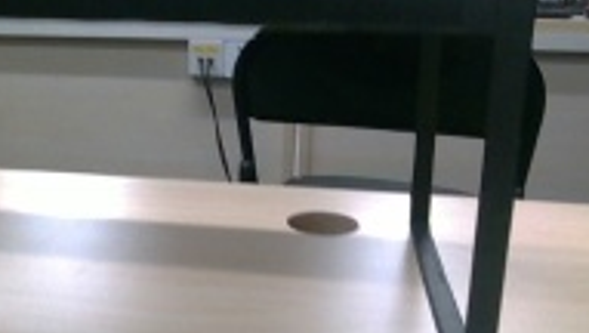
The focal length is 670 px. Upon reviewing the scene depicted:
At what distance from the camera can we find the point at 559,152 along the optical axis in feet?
5.007

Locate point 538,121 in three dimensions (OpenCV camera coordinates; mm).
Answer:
(341, -63, 996)

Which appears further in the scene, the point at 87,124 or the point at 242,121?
the point at 87,124

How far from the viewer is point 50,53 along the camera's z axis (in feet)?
5.138

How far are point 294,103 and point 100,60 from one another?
2.489 ft

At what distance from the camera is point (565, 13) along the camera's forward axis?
5.461ft

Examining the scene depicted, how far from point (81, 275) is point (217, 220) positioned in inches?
4.81

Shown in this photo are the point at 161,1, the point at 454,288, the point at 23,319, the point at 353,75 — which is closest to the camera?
the point at 161,1

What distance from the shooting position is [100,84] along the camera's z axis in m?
1.579

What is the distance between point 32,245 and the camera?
1.241 feet

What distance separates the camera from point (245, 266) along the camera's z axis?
1.208ft

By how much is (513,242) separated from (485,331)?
0.701ft

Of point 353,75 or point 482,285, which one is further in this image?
point 353,75

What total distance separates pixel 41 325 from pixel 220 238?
0.474 ft

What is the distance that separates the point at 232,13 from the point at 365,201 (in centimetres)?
29.3

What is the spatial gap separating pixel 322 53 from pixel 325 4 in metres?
0.739

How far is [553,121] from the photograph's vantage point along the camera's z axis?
59.65 inches

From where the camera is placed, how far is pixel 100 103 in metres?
1.589

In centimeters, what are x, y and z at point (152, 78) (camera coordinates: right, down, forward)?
(-33.8, -20.8, 157.0)

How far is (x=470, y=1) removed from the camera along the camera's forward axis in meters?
0.212

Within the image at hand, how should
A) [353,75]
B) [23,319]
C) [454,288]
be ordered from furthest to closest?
[353,75], [454,288], [23,319]

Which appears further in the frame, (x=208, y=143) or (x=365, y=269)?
(x=208, y=143)

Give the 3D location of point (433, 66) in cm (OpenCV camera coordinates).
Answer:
(8.0, -5.9, 40.8)
